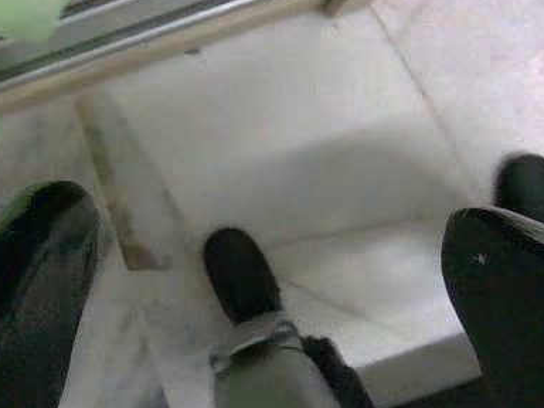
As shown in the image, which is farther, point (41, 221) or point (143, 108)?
point (143, 108)

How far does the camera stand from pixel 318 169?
658 mm

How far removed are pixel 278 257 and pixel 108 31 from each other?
1.004ft

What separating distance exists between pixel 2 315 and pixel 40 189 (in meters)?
0.03

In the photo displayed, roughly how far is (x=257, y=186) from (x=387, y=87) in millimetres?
184

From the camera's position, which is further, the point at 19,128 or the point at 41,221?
the point at 19,128

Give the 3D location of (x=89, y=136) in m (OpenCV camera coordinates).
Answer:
(-0.205, -0.076, 0.635)

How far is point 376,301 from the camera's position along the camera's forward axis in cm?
68.1

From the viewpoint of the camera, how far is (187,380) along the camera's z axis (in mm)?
672

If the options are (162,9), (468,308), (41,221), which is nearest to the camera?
(41,221)

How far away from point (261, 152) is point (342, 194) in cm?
10.4

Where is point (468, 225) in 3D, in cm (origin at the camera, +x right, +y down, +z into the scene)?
(3.2, 0.4, 9.9)

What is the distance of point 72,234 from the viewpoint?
0.278 feet

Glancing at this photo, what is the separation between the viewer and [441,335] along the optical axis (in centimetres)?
69.4

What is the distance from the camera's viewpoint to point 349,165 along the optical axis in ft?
2.17

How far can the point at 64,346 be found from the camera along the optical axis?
85mm

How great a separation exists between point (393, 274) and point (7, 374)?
2.106 feet

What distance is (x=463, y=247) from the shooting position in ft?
0.32

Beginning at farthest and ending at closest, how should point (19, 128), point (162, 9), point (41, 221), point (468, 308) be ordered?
point (19, 128) > point (162, 9) > point (468, 308) > point (41, 221)

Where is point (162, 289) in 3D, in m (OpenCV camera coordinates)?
(-0.127, 0.098, 0.660)

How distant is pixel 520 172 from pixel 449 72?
13.6cm

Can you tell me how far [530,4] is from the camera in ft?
2.16
